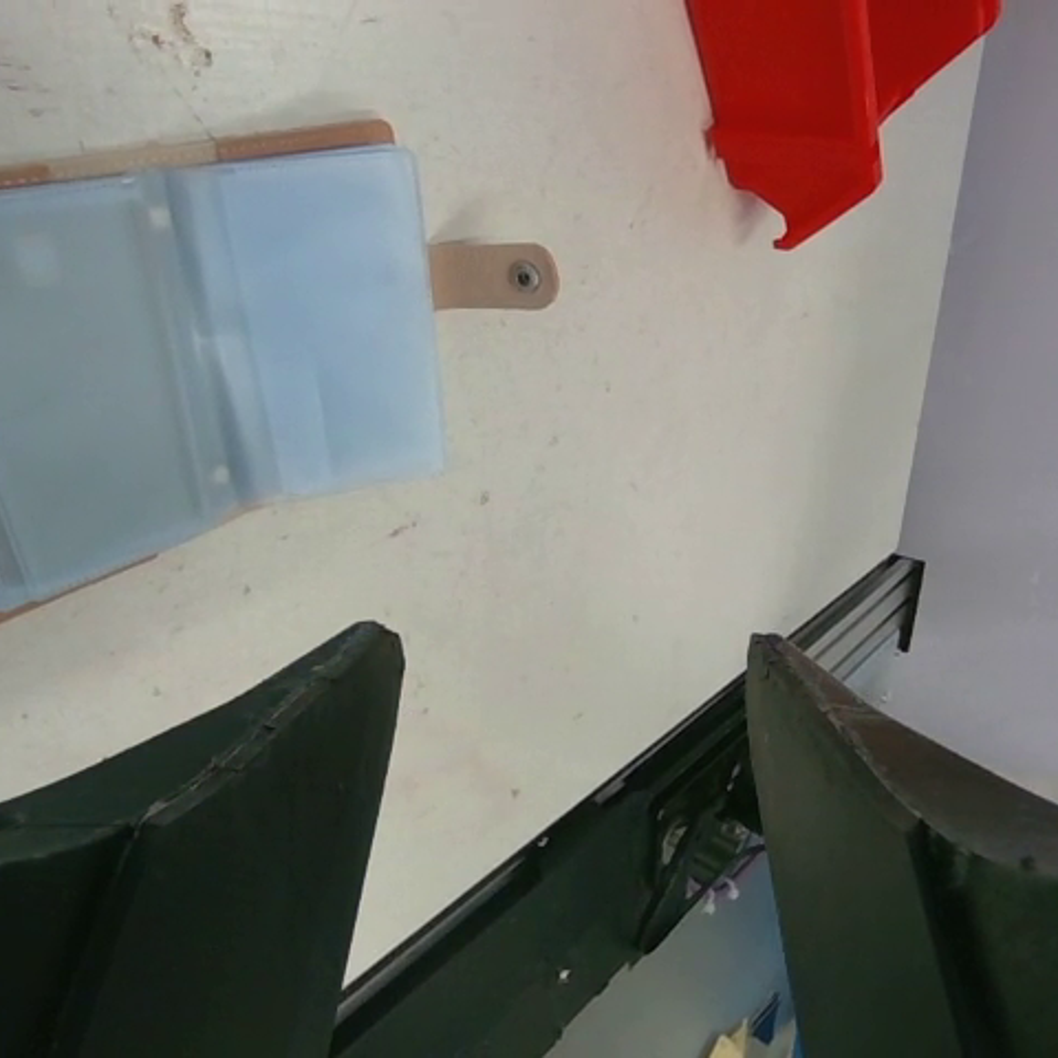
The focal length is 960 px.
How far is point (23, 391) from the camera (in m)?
0.221
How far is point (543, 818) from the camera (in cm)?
48.2
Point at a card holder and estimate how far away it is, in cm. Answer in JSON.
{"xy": [162, 340], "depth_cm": 24.6}
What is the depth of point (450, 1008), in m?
0.460
